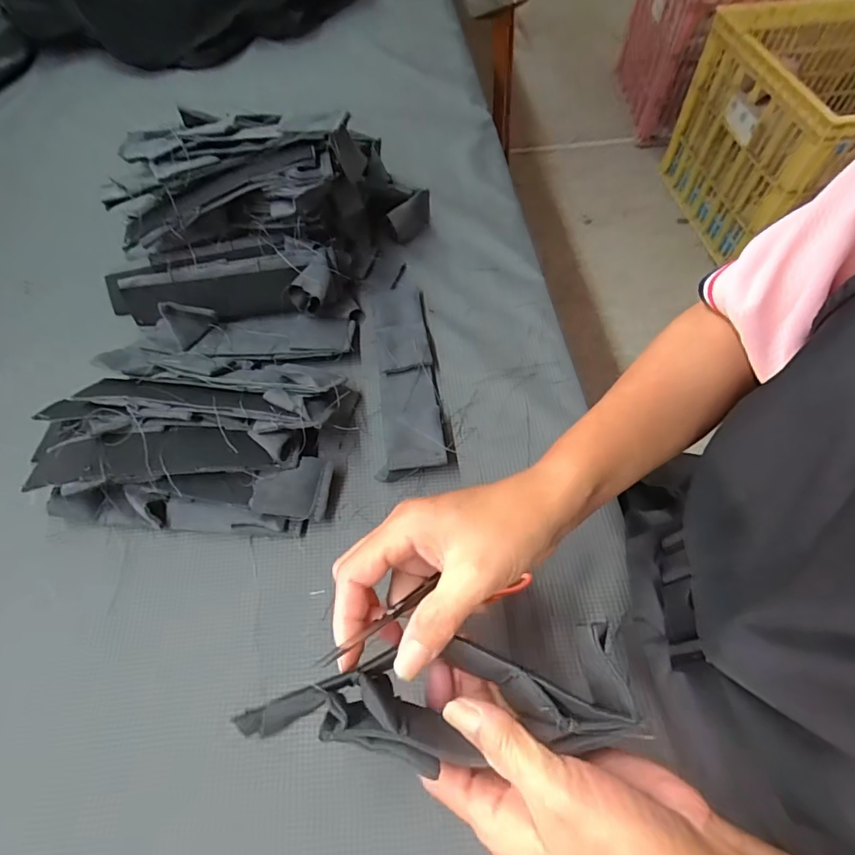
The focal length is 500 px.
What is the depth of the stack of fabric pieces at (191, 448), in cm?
38.4
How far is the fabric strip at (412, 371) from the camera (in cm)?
44.5
